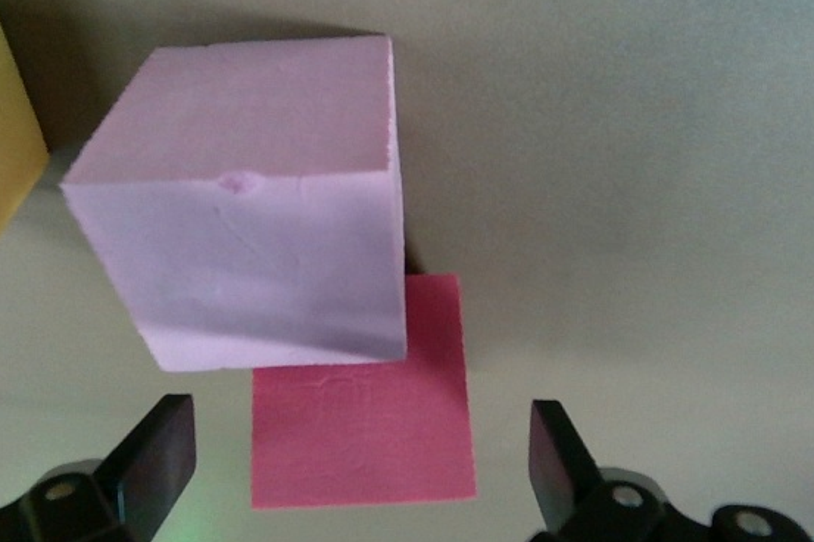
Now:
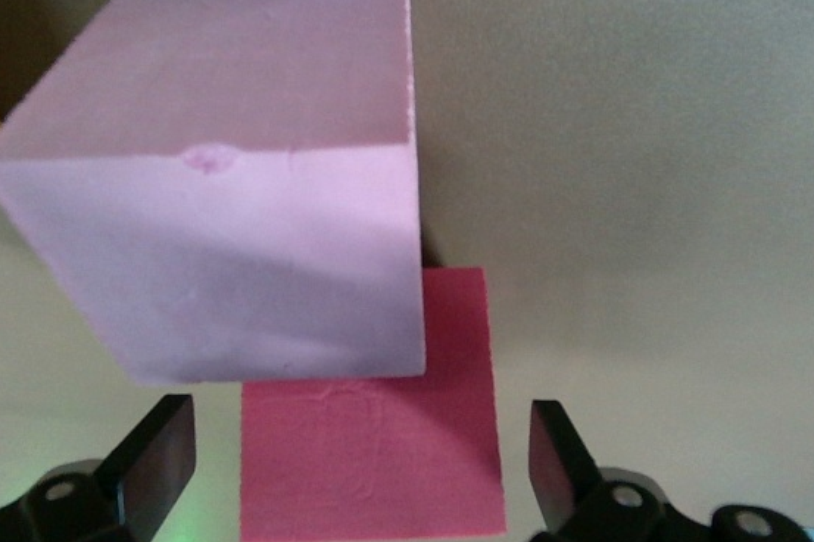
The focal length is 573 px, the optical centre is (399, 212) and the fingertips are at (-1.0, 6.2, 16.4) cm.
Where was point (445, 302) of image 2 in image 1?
[424, 302]
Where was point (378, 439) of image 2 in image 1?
[368, 419]
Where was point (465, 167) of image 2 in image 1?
[442, 189]
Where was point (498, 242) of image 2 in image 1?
[473, 253]
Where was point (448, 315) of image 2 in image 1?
[426, 313]
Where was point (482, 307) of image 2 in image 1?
[455, 307]
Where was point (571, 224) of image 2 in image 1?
[538, 238]
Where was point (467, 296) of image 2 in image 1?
[443, 298]
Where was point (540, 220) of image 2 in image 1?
[510, 234]
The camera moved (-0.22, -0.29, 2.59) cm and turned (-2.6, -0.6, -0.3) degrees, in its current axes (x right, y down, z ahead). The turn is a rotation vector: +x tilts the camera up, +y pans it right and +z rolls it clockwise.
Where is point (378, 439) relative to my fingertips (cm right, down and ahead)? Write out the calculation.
Match in image 1: (368, 419)
Lens distortion: small
Corrected for the turn = (368, 419) rotated by (2.6, 0.6, 0.3) degrees = (373, 390)
Shift in y = 390 - 439 = -49 px
Pixels from centre = 390 - 212 = 178 px
Depth = (focal length × move down - pixels from centre × move ahead) / shift = (573 × (-0.29) - 178 × 2.59) / (-49) = (-166.17 - 461.02) / (-49) = -627.19 / (-49) = 12.8 cm
Right of the camera = (x - centre x) × depth / focal length = (378 - 399) × 12.8 / 573 = -0.5 cm
Down from the camera = (y - centre y) × depth / focal length = (439 - 212) × 12.8 / 573 = 5.1 cm
Offset = (right, down, depth) - fingertips = (-0.5, 5.1, 12.8) - (-1.0, 6.2, 16.4) = (0.5, -1.1, -3.6) cm
Between the fingers? maybe
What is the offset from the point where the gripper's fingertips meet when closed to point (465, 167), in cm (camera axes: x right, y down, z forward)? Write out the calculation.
Match in image 1: (442, 189)
Lens distortion: small
Corrected for the turn = (442, 189) rotated by (2.6, 0.6, 0.3) degrees = (448, 163)
Shift in x = 448 - 465 = -17 px
Pixels from centre = 448 - 399 = 49 px
Depth = (focal length × move right - pixels from centre × move ahead) / shift = (573 × (-0.22) - 49 × 2.59) / (-17) = (-126.06 - 126.91) / (-17) = -252.97 / (-17) = 14.9 cm
Right of the camera = (x - centre x) × depth / focal length = (465 - 399) × 14.9 / 573 = 1.7 cm
Down from the camera = (y - centre y) × depth / focal length = (167 - 212) × 14.9 / 573 = -1.2 cm
Offset = (right, down, depth) - fingertips = (1.7, -1.2, 14.9) - (-1.0, 6.2, 16.4) = (2.7, -7.4, -1.5) cm
Between the fingers? no
